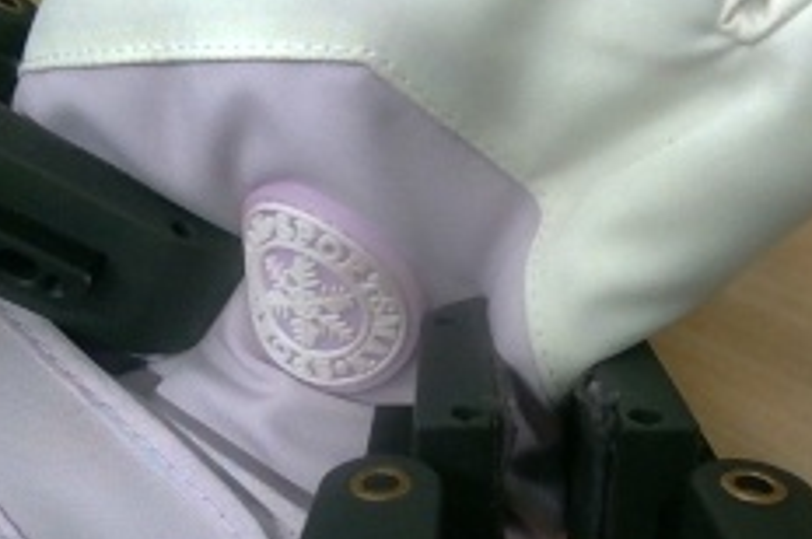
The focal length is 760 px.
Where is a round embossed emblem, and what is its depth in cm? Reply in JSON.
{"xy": [330, 292], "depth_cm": 9.3}
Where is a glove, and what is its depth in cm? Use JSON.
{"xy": [523, 113], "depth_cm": 8.1}
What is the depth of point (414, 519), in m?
0.065
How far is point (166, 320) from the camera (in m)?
0.091
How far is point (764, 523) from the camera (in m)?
0.065
